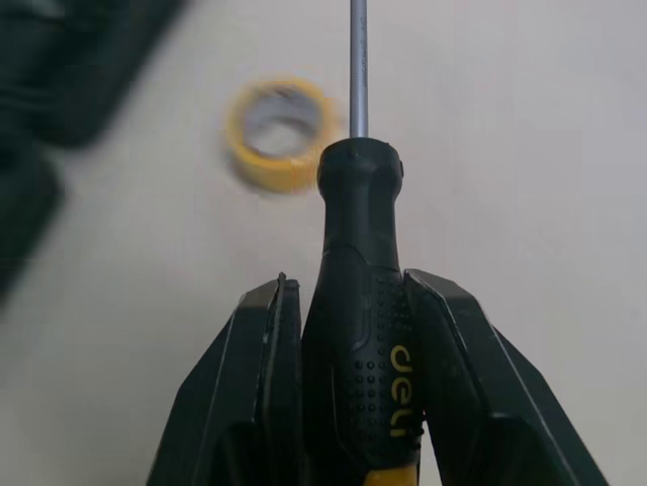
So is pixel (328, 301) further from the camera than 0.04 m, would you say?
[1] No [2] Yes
2

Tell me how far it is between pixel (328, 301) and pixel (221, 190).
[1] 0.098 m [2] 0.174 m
1

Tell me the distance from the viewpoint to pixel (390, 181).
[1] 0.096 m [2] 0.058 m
1

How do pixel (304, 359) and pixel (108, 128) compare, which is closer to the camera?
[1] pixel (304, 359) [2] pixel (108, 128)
1

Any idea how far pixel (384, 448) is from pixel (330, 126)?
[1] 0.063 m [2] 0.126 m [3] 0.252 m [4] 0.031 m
2

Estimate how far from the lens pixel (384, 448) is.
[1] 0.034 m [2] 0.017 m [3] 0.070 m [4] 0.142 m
3

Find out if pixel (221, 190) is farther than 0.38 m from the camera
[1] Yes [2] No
2

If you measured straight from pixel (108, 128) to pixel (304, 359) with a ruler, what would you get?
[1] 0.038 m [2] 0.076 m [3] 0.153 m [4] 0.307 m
3

